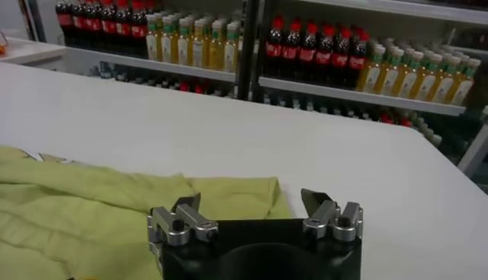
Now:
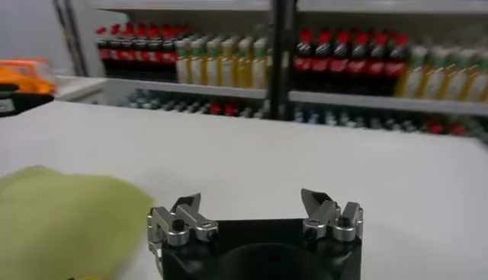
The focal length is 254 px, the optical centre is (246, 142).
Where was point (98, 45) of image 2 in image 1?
[58, 9]
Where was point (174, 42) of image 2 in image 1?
[144, 16]
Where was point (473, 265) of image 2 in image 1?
[397, 227]
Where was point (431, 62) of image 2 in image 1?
[389, 60]
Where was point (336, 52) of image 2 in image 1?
[306, 42]
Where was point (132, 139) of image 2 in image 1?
[95, 109]
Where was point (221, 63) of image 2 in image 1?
[193, 42]
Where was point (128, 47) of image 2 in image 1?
[92, 15]
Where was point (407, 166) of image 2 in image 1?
[357, 148]
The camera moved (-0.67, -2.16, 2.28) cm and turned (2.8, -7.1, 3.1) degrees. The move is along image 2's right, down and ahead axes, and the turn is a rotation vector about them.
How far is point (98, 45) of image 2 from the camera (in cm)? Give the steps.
Same point in image 1: (58, 9)
Lens distortion: small
With the camera's turn undone = (58, 9) rotated by (-2.8, 7.1, -3.1) degrees = (100, 42)
Parallax in y = 42 − 45 = -3 px, too small to triangulate
Depth by eye ≈ 123.9 cm
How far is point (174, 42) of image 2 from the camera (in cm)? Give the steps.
Same point in image 1: (144, 16)
Lens distortion: small
With the camera's turn undone = (144, 16) rotated by (-2.8, 7.1, -3.1) degrees = (175, 40)
Parallax in y = 40 − 42 = -2 px, too small to triangulate
Depth by eye ≈ 115.6 cm
